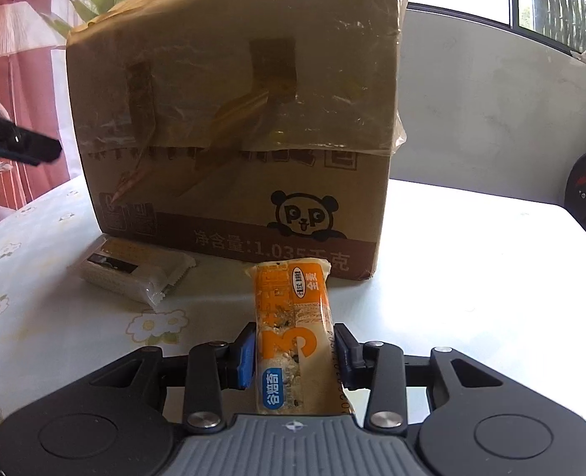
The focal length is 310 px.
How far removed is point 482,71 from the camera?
1108mm

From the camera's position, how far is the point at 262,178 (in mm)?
207

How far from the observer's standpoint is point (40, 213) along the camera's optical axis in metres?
0.382

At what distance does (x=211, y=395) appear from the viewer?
0.211 ft

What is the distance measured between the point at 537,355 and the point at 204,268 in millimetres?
259

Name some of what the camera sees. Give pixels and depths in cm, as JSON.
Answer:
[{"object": "table", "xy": [484, 271], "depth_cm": 23.1}]

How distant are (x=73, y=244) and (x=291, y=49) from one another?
0.995 ft

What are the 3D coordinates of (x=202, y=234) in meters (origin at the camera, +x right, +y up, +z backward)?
(-0.075, 0.004, -0.251)

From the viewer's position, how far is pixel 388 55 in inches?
5.66

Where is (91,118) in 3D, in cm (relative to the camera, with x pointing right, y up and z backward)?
(-18.5, 11.3, -22.9)

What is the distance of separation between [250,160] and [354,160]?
69 mm

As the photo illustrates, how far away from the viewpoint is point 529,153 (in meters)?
1.225

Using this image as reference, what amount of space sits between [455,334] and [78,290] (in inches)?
11.65

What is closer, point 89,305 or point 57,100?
point 89,305

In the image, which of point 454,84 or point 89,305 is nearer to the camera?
point 89,305

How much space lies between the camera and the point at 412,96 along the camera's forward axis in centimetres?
126.4

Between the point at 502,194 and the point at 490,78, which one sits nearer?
the point at 490,78

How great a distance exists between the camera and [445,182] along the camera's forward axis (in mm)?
1443
